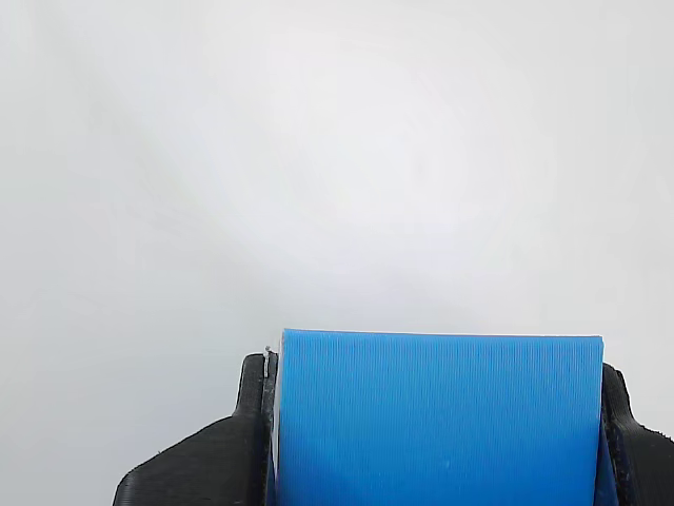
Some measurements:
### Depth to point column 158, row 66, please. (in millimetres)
313

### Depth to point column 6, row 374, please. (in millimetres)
277

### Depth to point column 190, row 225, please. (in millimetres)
295

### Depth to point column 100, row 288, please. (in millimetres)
287

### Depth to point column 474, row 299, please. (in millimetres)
290

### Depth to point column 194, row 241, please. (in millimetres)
293

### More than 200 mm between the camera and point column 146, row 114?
Yep.

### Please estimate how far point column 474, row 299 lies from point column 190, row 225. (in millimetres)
120

